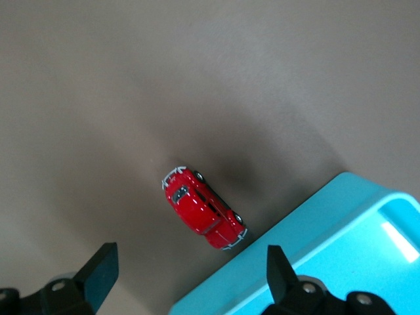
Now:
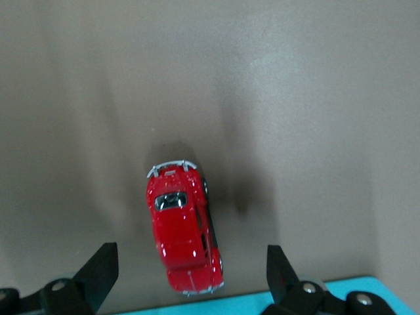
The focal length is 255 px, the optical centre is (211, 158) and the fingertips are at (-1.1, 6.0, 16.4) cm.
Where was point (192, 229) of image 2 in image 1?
[200, 204]
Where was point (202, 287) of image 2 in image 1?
[233, 238]
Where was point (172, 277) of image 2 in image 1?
[210, 240]
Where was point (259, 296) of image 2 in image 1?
[277, 226]
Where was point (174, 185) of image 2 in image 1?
[177, 184]
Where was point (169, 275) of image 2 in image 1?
[208, 240]
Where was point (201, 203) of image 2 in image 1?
[199, 187]
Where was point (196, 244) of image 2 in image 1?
[208, 212]
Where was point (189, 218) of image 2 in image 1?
[195, 199]
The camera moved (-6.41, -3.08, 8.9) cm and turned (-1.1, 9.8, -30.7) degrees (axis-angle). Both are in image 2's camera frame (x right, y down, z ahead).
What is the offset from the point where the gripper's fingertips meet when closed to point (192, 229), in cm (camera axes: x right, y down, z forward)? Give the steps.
Same point in image 1: (200, 204)
Lens distortion: small
Without the rotation = (200, 204) rotated by (1.1, -9.8, 30.7) degrees = (136, 176)
Disparity in x = 136 - 192 = -56 px
Pixels from centre = 136 - 211 = -75 px
Depth = (focal length * move right - pixels from centre * move ahead) / disparity = (255 * (-6.41) - (-75) * 8.9) / (-56) = (-1634.55 - (-667.5)) / (-56) = -967.05 / (-56) = 17.3 cm
Right of the camera = (x - centre x) * depth / focal length = (192 - 211) * 17.3 / 255 = -1.3 cm
Down from the camera = (y - centre y) * depth / focal length = (229 - 158) * 17.3 / 255 = 4.8 cm
Offset = (right, down, depth) - fingertips = (-1.3, 4.8, 17.3) - (-1.1, 6.0, 16.4) = (-0.2, -1.2, 0.9) cm
If I closed now, would that point be between the fingertips? maybe
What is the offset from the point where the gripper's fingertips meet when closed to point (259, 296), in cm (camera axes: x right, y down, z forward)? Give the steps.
Same point in image 1: (277, 226)
Lens distortion: small
Without the rotation = (277, 226) rotated by (1.1, -9.8, 30.7) degrees = (193, 232)
Disparity in x = 193 - 259 = -66 px
Pixels from centre = 193 - 211 = -18 px
Depth = (focal length * move right - pixels from centre * move ahead) / disparity = (255 * (-6.41) - (-18) * 8.9) / (-66) = (-1634.55 - (-160.2)) / (-66) = -1474.35 / (-66) = 22.3 cm
Right of the camera = (x - centre x) * depth / focal length = (259 - 211) * 22.3 / 255 = 4.2 cm
Down from the camera = (y - centre y) * depth / focal length = (296 - 158) * 22.3 / 255 = 12.1 cm
Offset = (right, down, depth) - fingertips = (4.2, 12.1, 22.3) - (-1.1, 6.0, 16.4) = (5.3, 6.1, 5.9) cm
If I closed now, would that point be between the fingertips? no
